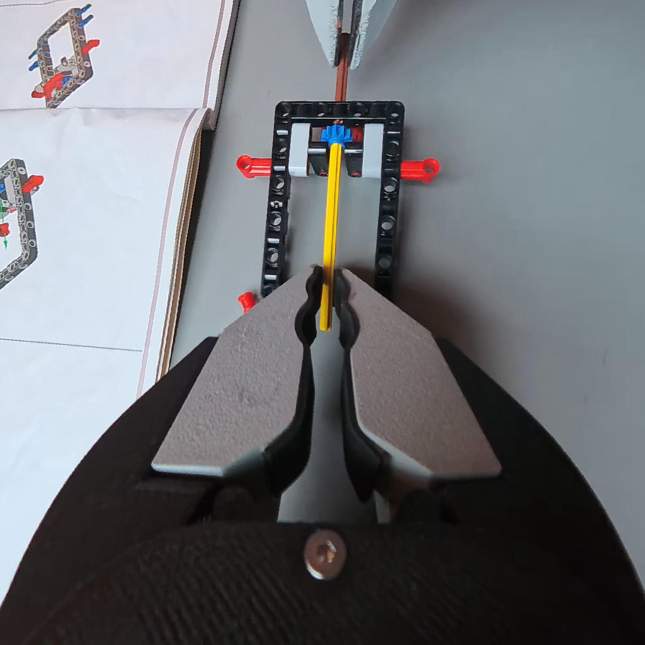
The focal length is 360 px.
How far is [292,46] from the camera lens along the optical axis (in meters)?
0.194

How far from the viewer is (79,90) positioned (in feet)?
0.650

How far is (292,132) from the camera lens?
15.3 centimetres

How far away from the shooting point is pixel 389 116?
0.483 ft

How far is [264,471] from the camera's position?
0.070 m

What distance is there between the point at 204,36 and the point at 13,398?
21.0 centimetres

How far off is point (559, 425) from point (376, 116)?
14.5 cm

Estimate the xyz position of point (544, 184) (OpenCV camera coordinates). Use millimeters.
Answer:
(102, -64, 159)

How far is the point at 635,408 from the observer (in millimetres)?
135

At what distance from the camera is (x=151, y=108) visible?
0.614ft

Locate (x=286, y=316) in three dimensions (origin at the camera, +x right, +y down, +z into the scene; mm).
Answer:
(-10, -2, 104)

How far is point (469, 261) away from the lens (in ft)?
0.509

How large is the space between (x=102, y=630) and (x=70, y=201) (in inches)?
7.59

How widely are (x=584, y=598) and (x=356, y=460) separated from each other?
0.131 feet

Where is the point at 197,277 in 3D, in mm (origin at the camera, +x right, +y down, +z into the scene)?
(-59, -22, 170)

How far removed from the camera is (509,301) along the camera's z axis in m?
0.150
